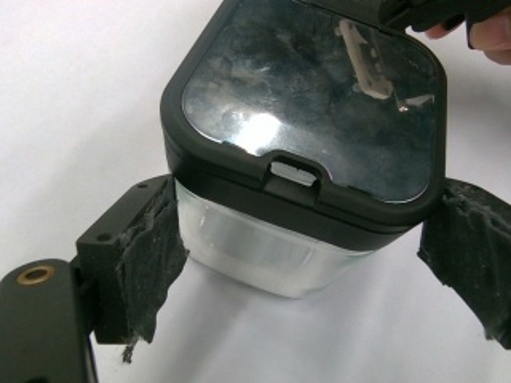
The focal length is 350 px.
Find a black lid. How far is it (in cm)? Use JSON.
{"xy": [302, 102], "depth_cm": 8.3}
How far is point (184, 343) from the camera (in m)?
0.137
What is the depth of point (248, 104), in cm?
8.0
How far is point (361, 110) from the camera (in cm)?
8.9
